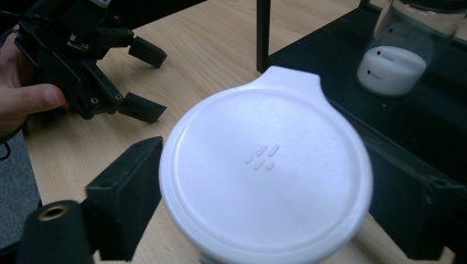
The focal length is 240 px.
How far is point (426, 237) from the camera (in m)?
0.064
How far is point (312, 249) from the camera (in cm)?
4.8
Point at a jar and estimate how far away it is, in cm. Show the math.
Location: (393, 61)
Edge pixels: (377, 22), (434, 55)
Apparent size = sqrt((434 - 377)**2 + (55 - 22)**2) = 66 px
Physical size ~ 5.4 cm
Depth = focal length * physical size / apparent size = 240 * 5.4 / 66 = 19.6 cm
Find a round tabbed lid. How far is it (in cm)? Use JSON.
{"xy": [264, 169], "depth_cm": 6.0}
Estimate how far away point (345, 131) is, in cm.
6.3
